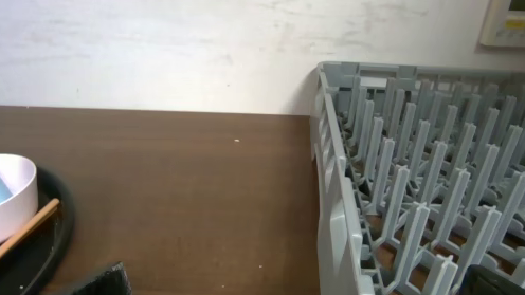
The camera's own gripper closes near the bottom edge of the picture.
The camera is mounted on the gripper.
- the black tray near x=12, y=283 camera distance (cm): 28.4
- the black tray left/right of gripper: left
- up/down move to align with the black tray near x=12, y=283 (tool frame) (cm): down: 14.5
